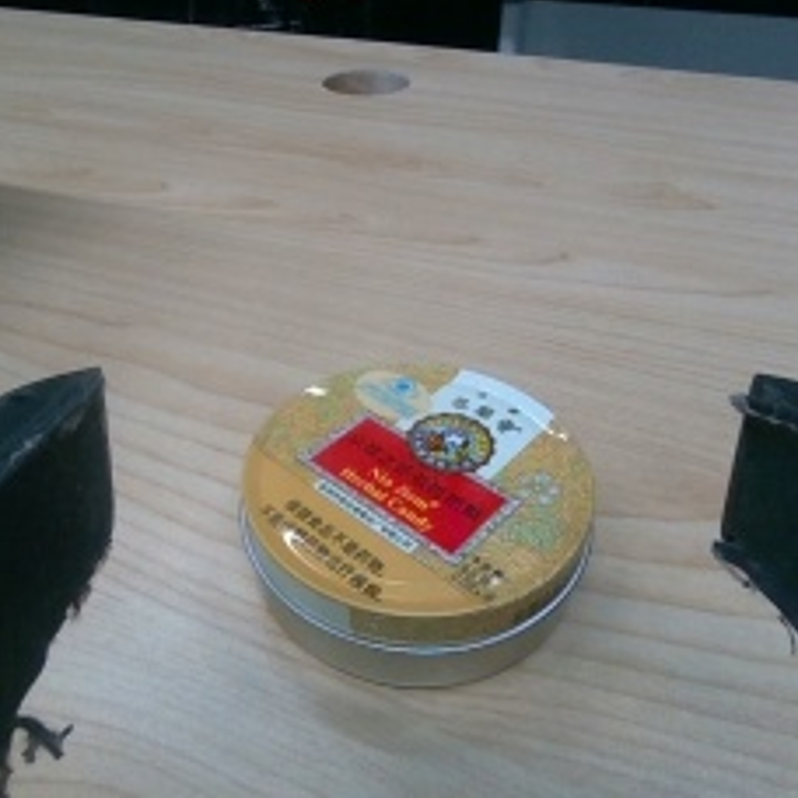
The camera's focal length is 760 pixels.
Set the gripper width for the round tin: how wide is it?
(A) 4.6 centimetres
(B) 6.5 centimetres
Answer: B
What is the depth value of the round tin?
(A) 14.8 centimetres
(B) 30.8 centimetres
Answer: A
